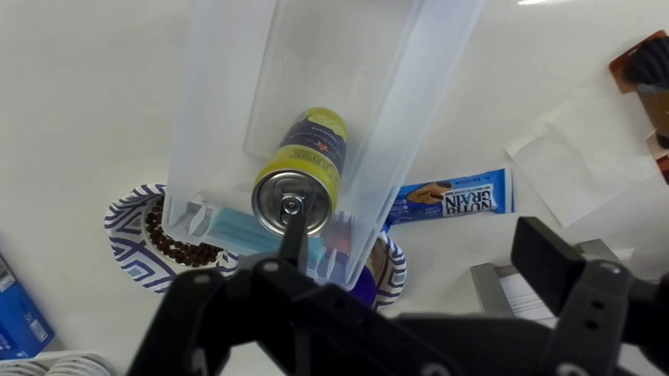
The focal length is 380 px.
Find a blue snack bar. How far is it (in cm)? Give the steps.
Location: (468, 195)
Endpoints: (447, 180), (450, 216)
Apparent size = √((450 - 447)² + (216 - 180)²) = 36 px
Actual size ≈ 3.9 cm
Depth = focal length · actual size / apparent size = 380 · 3.9 / 36 = 41.2 cm
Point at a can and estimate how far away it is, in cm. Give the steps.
Location: (298, 180)
Endpoints: (266, 165), (341, 179)
Apparent size = √((341 - 266)² + (179 - 165)²) = 76 px
Actual size ≈ 5.3 cm
Depth = focal length · actual size / apparent size = 380 · 5.3 / 76 = 26.5 cm
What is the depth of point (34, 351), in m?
0.532
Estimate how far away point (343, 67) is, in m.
0.357
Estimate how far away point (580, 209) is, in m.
0.398
